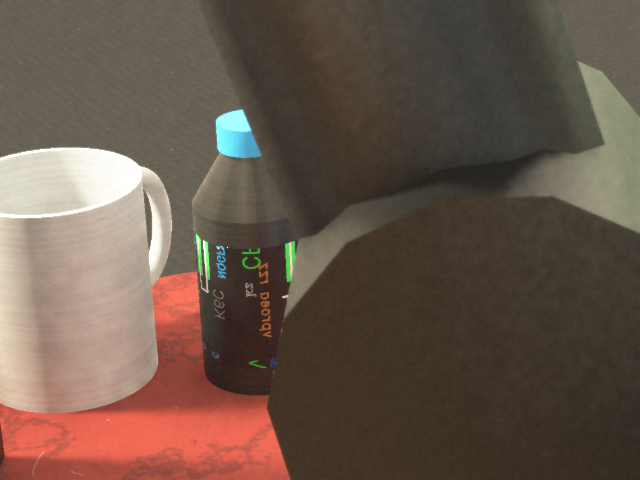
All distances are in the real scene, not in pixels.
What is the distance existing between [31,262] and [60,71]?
9.407 ft

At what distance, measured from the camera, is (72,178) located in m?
0.81

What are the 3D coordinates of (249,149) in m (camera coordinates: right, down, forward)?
(-0.032, -0.042, 0.743)

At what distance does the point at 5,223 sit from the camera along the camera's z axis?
0.73m

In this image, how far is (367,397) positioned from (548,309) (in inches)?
1.85

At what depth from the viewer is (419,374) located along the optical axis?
0.37 m

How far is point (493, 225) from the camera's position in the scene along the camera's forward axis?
355mm

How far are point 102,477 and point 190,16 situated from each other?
3.26 metres

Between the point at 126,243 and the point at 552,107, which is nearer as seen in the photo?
the point at 552,107

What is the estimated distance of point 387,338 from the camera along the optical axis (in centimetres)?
36.8

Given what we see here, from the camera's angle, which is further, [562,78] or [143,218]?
[143,218]

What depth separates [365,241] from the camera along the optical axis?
0.36 m

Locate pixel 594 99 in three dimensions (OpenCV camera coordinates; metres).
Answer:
(0.073, -0.038, 0.431)

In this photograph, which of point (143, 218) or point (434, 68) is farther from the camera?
point (143, 218)

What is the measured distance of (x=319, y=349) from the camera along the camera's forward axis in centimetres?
37.1

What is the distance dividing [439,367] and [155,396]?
16.88 inches

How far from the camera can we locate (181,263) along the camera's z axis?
2603 millimetres
